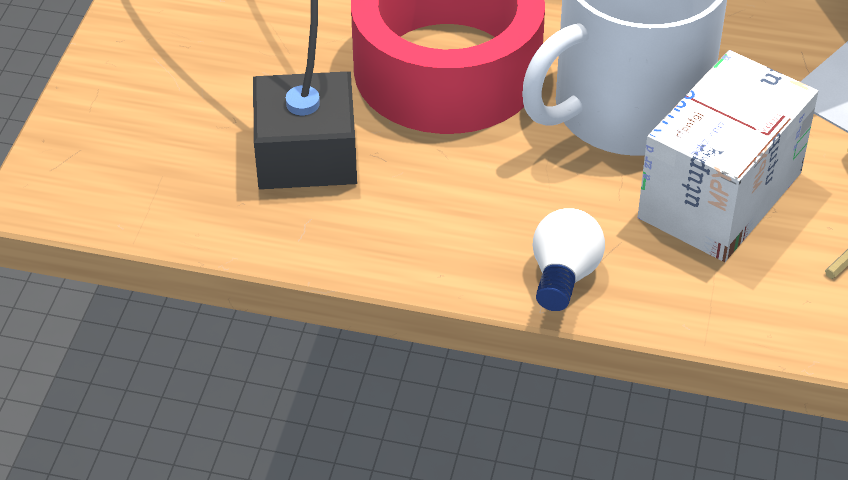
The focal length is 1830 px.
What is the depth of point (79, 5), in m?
2.341
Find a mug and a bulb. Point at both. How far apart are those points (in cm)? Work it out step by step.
Mug: at (623, 66), depth ~ 93.7 cm
Bulb: at (565, 254), depth ~ 89.5 cm
Gap across the image ~ 10.1 cm
Depth gap = 93.7 - 89.5 = 4.2 cm
Straight-line distance = sqrt(gap across the image**2 + depth gap**2) = sqrt(10.1**2 + 4.2**2) = 10.9 cm
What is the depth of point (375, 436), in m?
1.880
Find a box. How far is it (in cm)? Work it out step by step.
Position in the image: (726, 154)
Edges: (680, 239), (768, 68)
Size in pixels = sqrt((768 - 680)**2 + (239 - 68)**2) = 192 px
Real size ~ 9.9 cm
Distance from the camera = focal length * real size / size in pixels = 1830 * 9.9 / 192 = 94.4 cm
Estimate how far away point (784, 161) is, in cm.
93.5
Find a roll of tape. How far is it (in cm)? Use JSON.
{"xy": [444, 75], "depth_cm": 96.2}
